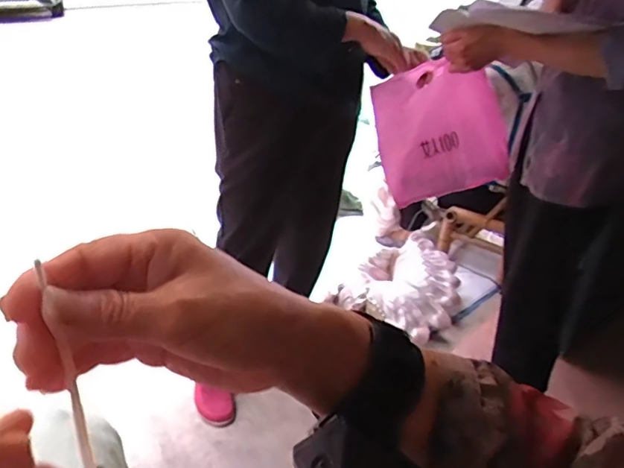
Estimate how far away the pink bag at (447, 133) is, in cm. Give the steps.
Edges: (422, 63), (458, 192)
Physical span ≈ 26.4 cm
Span in the image = √((458 − 422)² + (192 − 63)²) = 134 px
Focal length ≈ 510 px
Distance from the camera = focal length × physical span ÷ span in the image = 510 × 26.4 ÷ 134 = 100.5 cm
